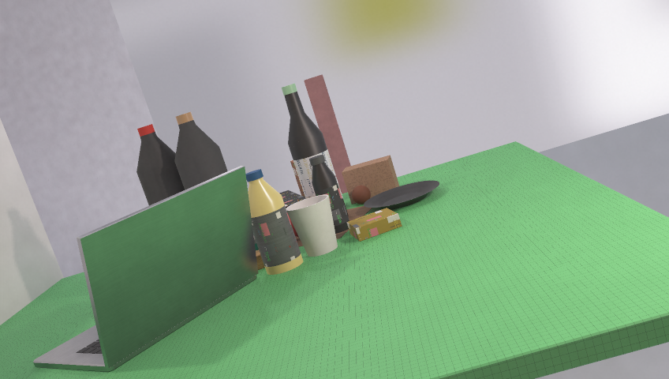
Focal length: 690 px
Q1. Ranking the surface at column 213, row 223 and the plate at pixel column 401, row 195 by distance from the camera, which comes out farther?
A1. the plate at pixel column 401, row 195

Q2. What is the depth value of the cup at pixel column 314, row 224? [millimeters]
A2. 1212 mm

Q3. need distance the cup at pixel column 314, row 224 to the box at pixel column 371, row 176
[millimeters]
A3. 371 mm

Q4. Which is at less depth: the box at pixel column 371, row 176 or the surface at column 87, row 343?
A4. the surface at column 87, row 343

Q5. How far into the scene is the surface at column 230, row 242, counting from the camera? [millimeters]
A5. 1140 mm

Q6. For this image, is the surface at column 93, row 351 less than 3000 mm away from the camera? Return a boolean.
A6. true

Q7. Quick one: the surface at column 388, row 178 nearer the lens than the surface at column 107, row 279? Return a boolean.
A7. false

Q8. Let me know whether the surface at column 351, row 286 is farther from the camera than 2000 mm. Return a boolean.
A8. false

